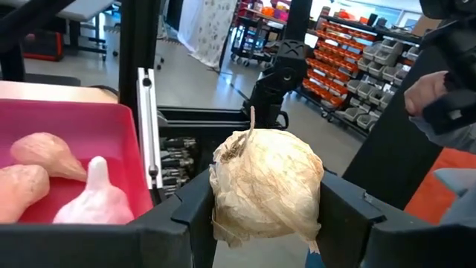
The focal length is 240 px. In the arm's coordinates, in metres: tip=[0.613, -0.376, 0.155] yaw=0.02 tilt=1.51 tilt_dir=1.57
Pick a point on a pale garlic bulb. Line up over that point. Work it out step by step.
Pale garlic bulb: pixel (268, 185)
Where the gripper would land: (262, 178)
Error right in the image ≈ -0.005 m, after correcting for the viewing angle (in raw pixels, the point is right of the landing spot)
Error up in the image ≈ -0.026 m
Image right, in the arm's axes = (cos(yaw), sin(yaw)) = (cos(0.02), sin(0.02)) = (1.000, 0.020)
Image up, in the arm's axes = (-sin(yaw), cos(yaw)) = (-0.020, 1.000)
Move = error right × image right + error up × image up = -0.005 × (1.000, 0.020) + (-0.026) × (-0.020, 1.000) = (-0.004, -0.026) m
Goal = tip + move = (0.613, -0.376) + (-0.004, -0.026) = (0.609, -0.402) m
Length of the move = √((-0.004)² + (-0.026)²) = 0.026 m
Lined up before moving (within 0.02 m)? 0.026 ≥ 0.02, so no
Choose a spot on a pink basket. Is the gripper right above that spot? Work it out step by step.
Pink basket: pixel (74, 127)
Where the gripper would land: (262, 178)
Error right in the image ≈ -0.180 m
Error up in the image ≈ 0.155 m
Image right, in the arm's axes = (cos(yaw), sin(yaw)) = (cos(0.02), sin(0.02)) = (1.000, 0.020)
Image up, in the arm's axes = (-sin(yaw), cos(yaw)) = (-0.020, 1.000)
Move = error right × image right + error up × image up = -0.180 × (1.000, 0.020) + 0.155 × (-0.020, 1.000) = (-0.183, 0.151) m
Goal = tip + move = (0.613, -0.376) + (-0.183, 0.151) = (0.430, -0.225) m
Length of the move = √((-0.183)² + 0.151²) = 0.237 m
Lined up (within 0.02 m)? 0.237 ≥ 0.02, so no
